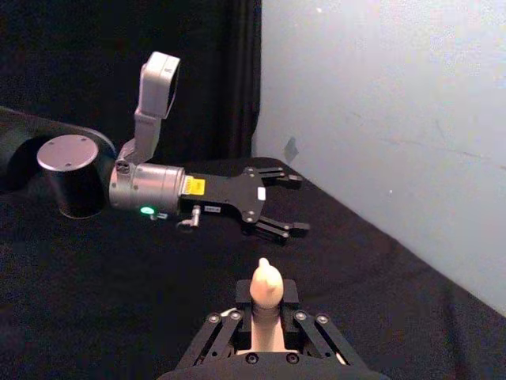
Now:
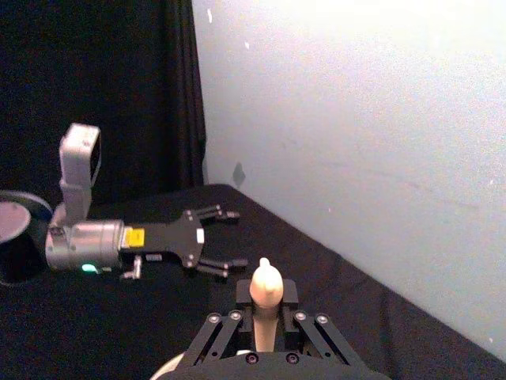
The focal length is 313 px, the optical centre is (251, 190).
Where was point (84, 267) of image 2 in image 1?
[143, 209]
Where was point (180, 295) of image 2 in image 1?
[228, 256]
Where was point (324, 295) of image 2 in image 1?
[379, 277]
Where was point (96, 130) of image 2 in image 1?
[177, 59]
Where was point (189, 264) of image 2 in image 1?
[249, 219]
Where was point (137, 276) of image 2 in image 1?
[195, 224]
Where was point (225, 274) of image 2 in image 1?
[285, 234]
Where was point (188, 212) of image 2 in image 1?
[250, 169]
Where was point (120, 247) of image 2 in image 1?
[181, 193]
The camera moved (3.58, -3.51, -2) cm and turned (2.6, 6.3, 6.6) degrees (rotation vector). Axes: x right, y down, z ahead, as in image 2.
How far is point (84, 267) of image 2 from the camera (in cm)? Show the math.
Match in image 1: (143, 209)
Lens distortion: small
Without the rotation = (143, 209) rotated by (-2.6, -6.3, -6.6) degrees = (106, 239)
Parallax in y = 239 − 267 = -28 px
Pixels from centre = 239 − 190 = 49 px
Depth = (focal length × move down − pixels from centre × move ahead) ÷ parallax = (313 × (-3.51) − 49 × (-2)) ÷ (-28) = (-1098.63 − (-98)) ÷ (-28) = -1000.63 ÷ (-28) = 35.7 cm
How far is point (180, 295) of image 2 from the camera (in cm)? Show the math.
Match in image 1: (228, 256)
Lens distortion: small
Without the rotation = (228, 256) rotated by (-2.6, -6.3, -6.6) degrees = (201, 276)
Parallax in x = 201 − 180 = 21 px
Pixels from centre = 201 − 251 = -50 px
Depth = (focal length × move right − pixels from centre × move ahead) ÷ parallax = (313 × 3.58 − (-50) × (-2)) ÷ 21 = (1120.54 − 100) ÷ 21 = 1020.54 ÷ 21 = 48.6 cm
